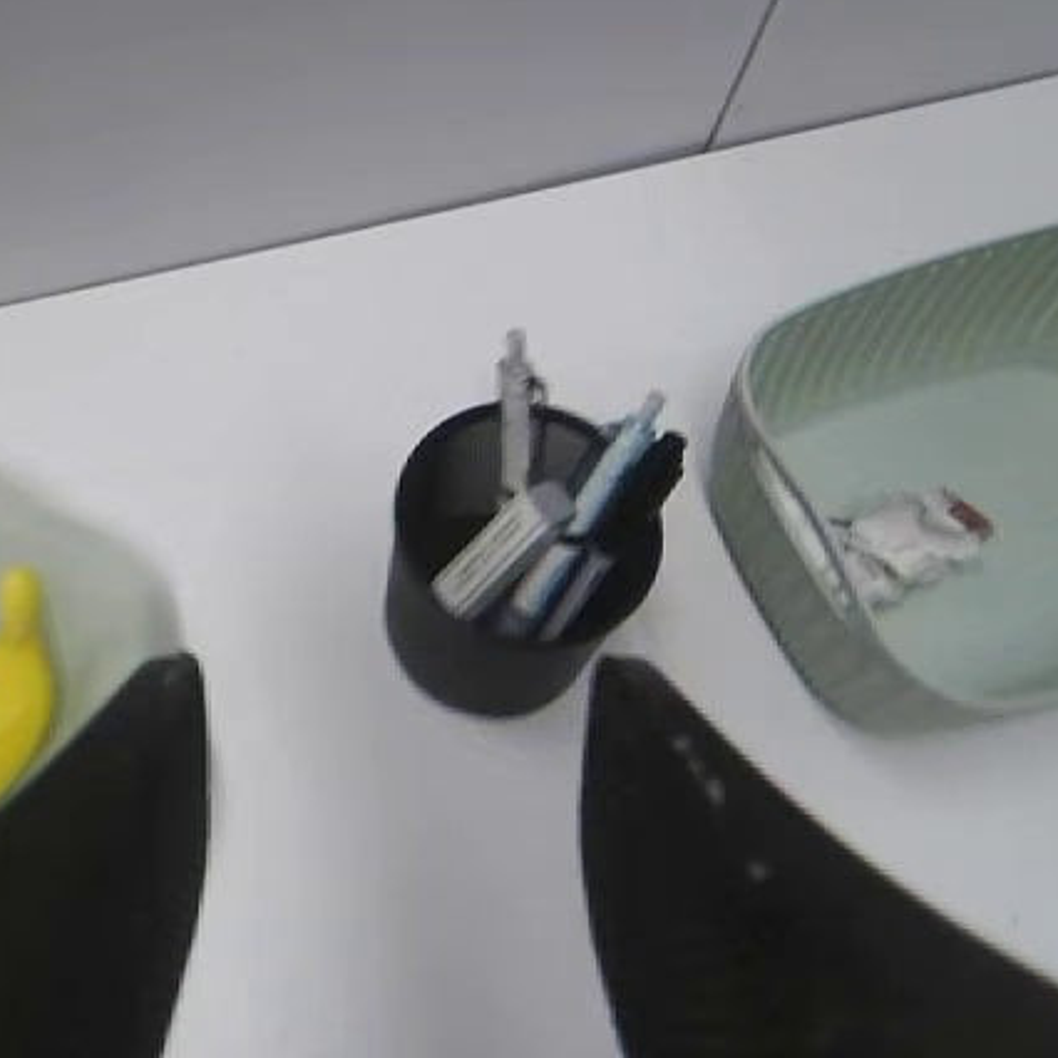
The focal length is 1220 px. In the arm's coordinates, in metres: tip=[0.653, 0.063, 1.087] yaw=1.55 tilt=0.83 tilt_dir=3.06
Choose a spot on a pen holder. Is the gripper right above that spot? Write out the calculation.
Pen holder: at (480, 671)
Going straight down, the gripper lands at: (312, 941)
Offset right in the picture ≈ 0.049 m
Offset up in the picture ≈ 0.075 m
Picture right, in the arm's axes = (cos(yaw), sin(yaw)) = (cos(1.55), sin(1.55)) = (0.021, 1.000)
Picture up, in the arm's axes = (-sin(yaw), cos(yaw)) = (-1.000, 0.021)
Move = offset right × picture right + offset up × picture up = 0.049 × (0.021, 1.000) + 0.075 × (-1.000, 0.021) = (-0.074, 0.051) m
Target = tip + move = (0.653, 0.063) + (-0.074, 0.051) = (0.579, 0.114) m
Length of the move = √((-0.074)² + 0.051²) = 0.090 m
Lined up (within 0.02 m)? 0.090 ≥ 0.02, so no
